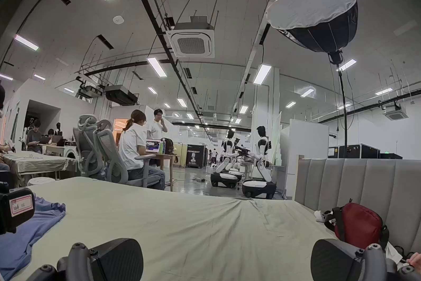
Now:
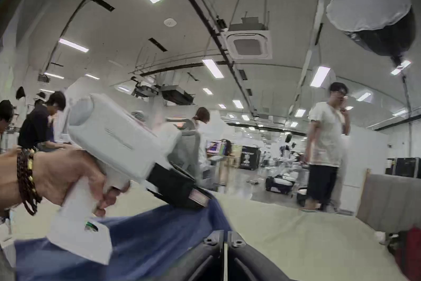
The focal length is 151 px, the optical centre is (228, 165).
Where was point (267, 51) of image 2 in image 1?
[210, 49]
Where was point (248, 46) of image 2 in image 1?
[191, 45]
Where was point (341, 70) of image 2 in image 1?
[284, 68]
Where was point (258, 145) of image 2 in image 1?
[204, 143]
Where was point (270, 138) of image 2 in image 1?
[216, 135]
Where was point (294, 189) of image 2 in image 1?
[240, 182]
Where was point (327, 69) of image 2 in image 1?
[269, 67]
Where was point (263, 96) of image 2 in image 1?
[208, 94]
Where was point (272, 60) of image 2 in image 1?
[215, 58]
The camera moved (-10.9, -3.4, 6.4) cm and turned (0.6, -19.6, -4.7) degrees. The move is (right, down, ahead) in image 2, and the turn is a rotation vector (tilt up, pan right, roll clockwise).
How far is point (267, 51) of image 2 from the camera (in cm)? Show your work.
Same point in image 1: (210, 49)
Lens distortion: too large to triangulate
Depth by eye ≈ 269.6 cm
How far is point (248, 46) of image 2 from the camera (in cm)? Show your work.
Same point in image 1: (191, 45)
Lens distortion: too large to triangulate
Depth by eye ≈ 268.3 cm
